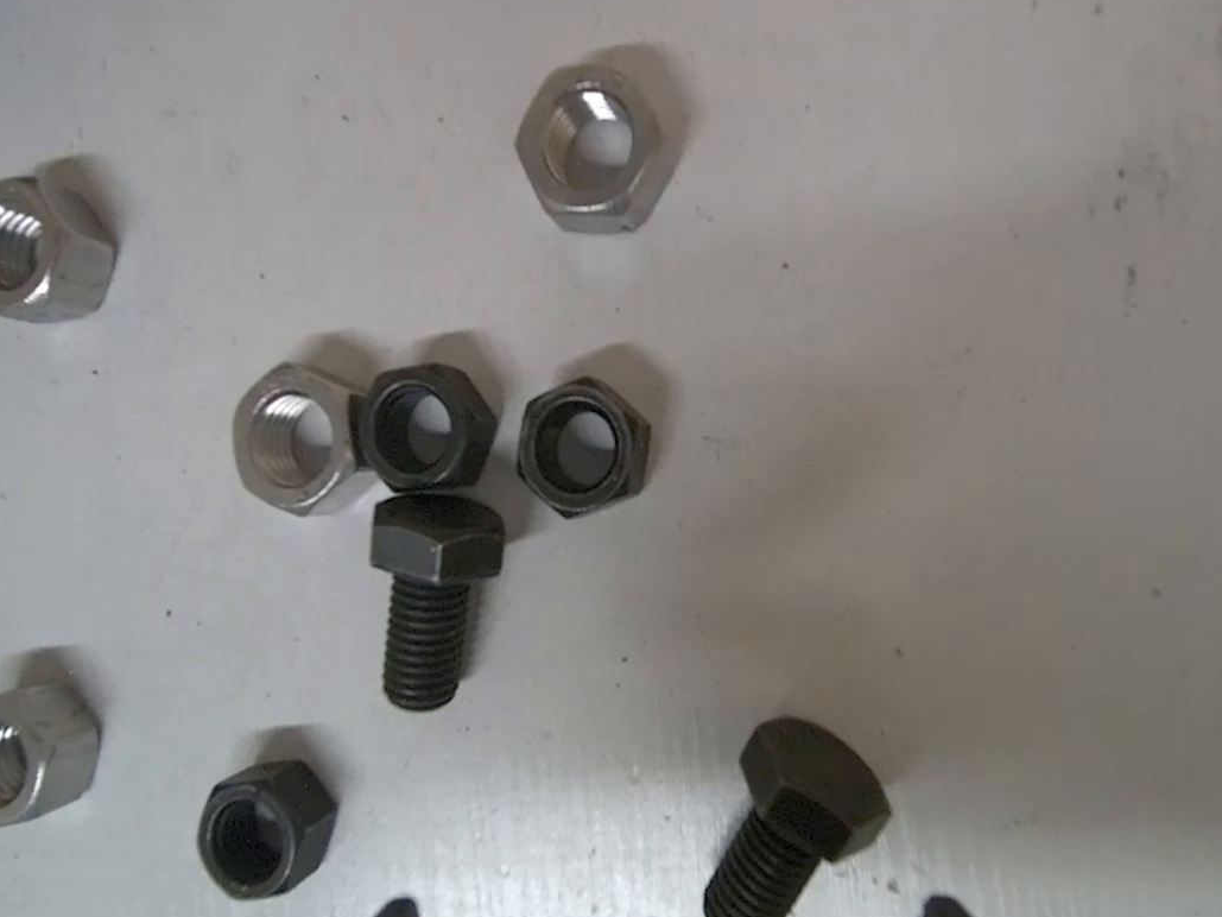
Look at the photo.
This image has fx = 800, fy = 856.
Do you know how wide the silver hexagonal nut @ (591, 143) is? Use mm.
25

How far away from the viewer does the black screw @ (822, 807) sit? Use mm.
126

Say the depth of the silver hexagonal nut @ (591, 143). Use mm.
148

